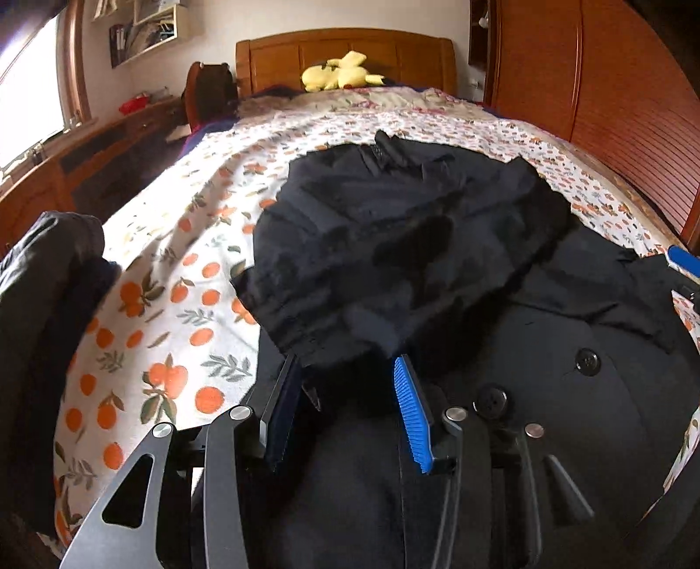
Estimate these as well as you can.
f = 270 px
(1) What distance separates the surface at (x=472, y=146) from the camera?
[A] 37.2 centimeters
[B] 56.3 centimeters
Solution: [B]
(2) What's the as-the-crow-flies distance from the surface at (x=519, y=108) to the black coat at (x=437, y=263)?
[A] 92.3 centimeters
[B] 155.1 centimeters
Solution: [B]
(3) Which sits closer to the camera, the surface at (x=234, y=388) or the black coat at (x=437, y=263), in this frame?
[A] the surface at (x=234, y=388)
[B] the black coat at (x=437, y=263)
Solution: [A]
